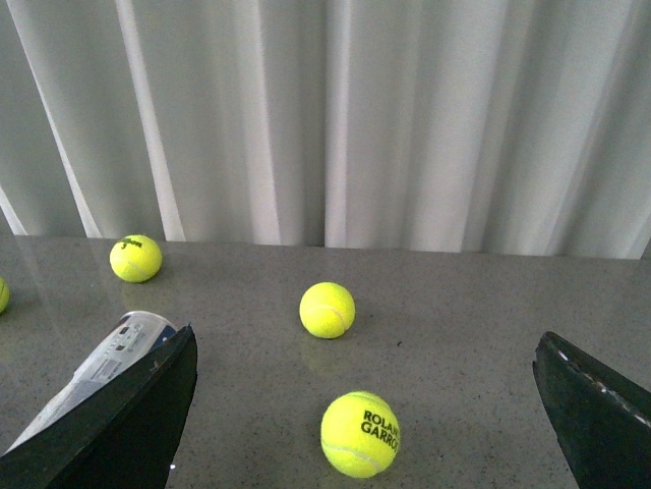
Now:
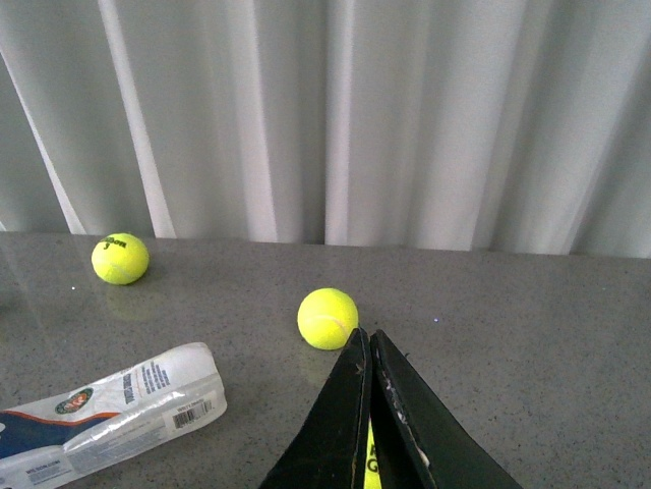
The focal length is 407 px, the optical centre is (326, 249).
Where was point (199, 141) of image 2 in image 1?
[209, 150]
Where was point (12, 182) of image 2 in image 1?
[35, 189]
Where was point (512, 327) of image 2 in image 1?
[497, 319]
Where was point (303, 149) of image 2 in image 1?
[305, 157]
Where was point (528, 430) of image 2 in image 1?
[508, 407]
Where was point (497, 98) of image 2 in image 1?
[481, 110]
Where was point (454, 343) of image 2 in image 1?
[443, 333]
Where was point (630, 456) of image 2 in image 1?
hidden
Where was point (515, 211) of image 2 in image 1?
[502, 215]
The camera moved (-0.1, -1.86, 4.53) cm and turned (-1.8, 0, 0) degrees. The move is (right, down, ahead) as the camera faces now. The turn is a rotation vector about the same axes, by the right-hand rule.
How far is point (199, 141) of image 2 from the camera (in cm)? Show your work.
In image 1: (209, 150)
Lens distortion: small
Corrected for the turn = (209, 150) rotated by (1.8, 0, 0) degrees = (208, 136)
Shift in x = 208 − 199 = 9 px, too small to triangulate
Estimated depth ≈ 58.6 cm
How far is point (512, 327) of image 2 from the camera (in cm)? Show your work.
In image 1: (497, 319)
Lens distortion: small
Corrected for the turn = (497, 319) rotated by (1.8, 0, 0) degrees = (496, 306)
Shift in y = 306 − 327 = -21 px
Pixels from centre = 306 − 249 = 57 px
Depth = (focal length × move down − pixels from centre × move ahead) ÷ shift = (407 × (-1.86) − 57 × 4.53) ÷ (-21) = (-757.02 − 258.21) ÷ (-21) = -1015.23 ÷ (-21) = 48.3 cm
